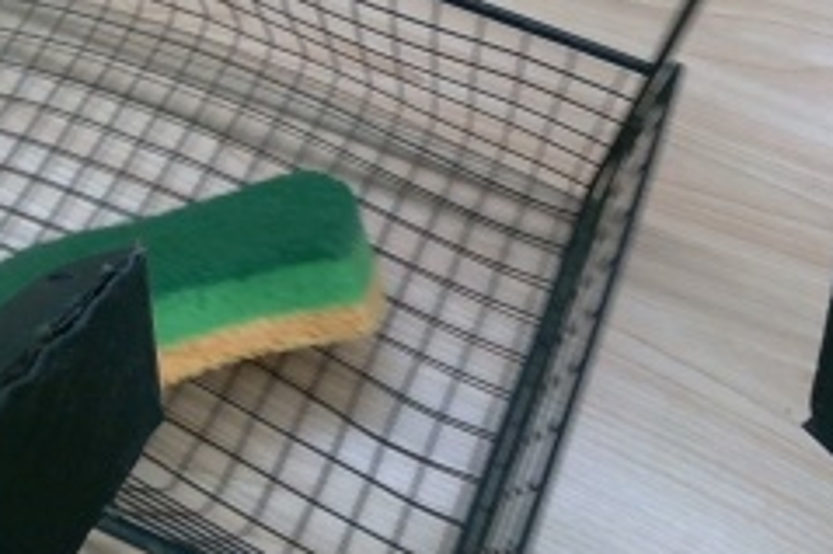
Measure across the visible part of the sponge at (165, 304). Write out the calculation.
Actual size ~ 4.2 cm
Endpoints: (143, 219), (184, 378)
Apparent size = sqrt((184 - 143)**2 + (378 - 219)**2) = 164 px
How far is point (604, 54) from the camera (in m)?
0.189
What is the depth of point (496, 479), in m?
0.215
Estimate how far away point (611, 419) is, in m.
0.224
